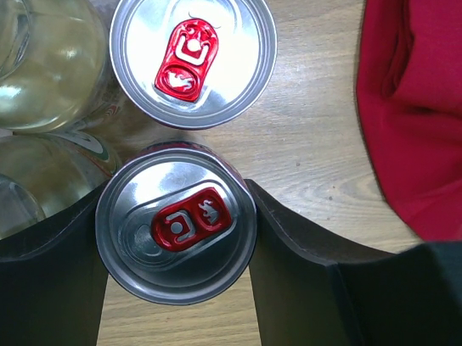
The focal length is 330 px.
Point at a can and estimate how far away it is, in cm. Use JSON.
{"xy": [193, 42], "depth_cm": 10.2}
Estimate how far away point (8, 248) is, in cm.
7.7
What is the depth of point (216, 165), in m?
0.106
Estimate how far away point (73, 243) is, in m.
0.092
